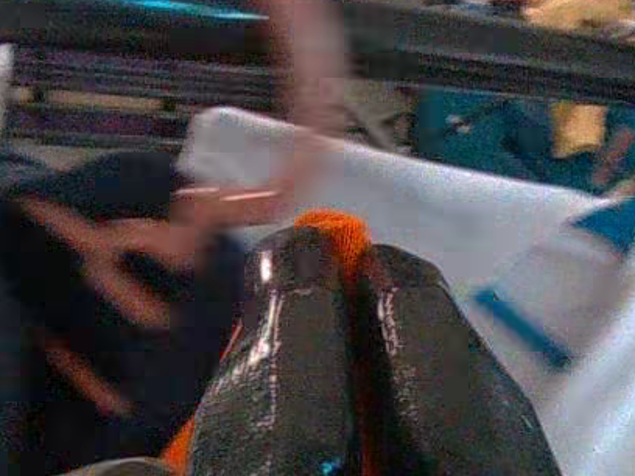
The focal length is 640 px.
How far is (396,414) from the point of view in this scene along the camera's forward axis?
0.062 meters

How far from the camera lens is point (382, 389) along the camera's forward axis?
66 millimetres

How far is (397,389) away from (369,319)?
12 mm

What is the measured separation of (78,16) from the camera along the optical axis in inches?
3.99

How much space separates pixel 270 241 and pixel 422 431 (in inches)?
1.54

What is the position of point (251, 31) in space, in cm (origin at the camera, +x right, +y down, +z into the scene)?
(-1.2, -3.7, 11.2)

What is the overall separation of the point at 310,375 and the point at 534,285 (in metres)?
0.209

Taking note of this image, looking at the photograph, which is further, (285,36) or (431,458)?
(285,36)

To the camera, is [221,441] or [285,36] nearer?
[221,441]

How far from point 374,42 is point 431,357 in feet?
0.240

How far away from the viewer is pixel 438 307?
7.3 centimetres

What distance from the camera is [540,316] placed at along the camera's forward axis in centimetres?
25.5

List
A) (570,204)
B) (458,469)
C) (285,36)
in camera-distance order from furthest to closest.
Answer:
1. (570,204)
2. (285,36)
3. (458,469)

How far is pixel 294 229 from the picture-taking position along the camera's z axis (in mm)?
93

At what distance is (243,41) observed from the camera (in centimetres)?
11.2

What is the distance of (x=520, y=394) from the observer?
0.220ft

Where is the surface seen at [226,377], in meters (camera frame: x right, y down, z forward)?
(-0.009, 0.014, 0.065)
